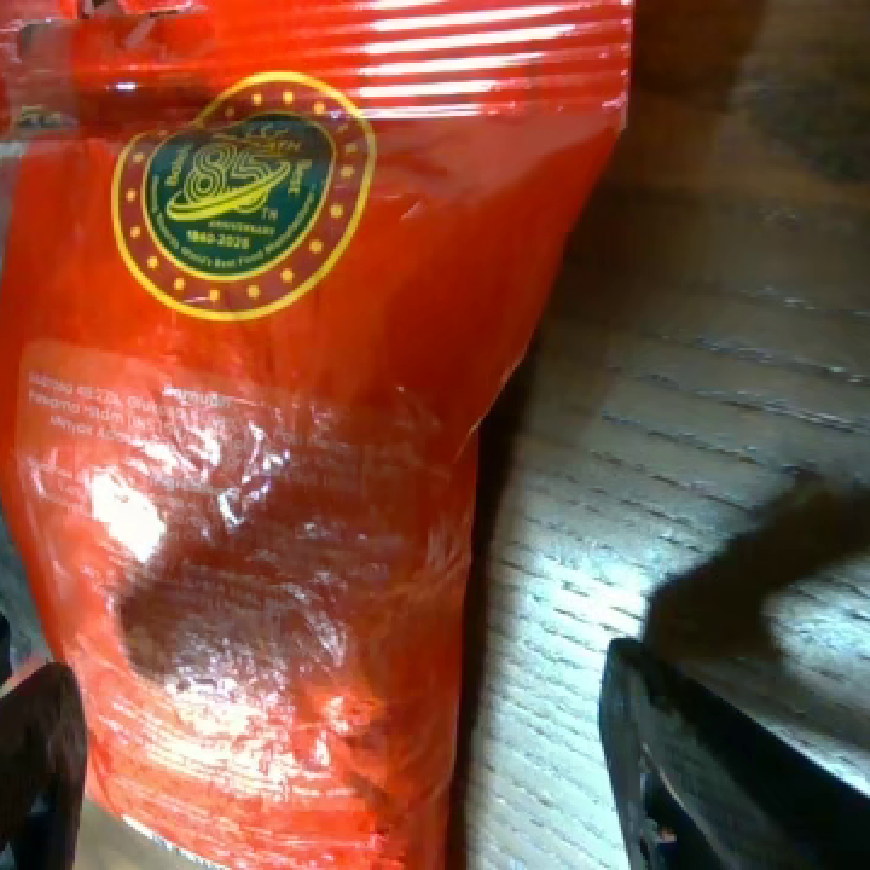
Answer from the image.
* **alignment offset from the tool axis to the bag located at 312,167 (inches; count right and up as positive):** (0.0, 2.4)
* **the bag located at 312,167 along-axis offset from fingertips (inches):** 0.7
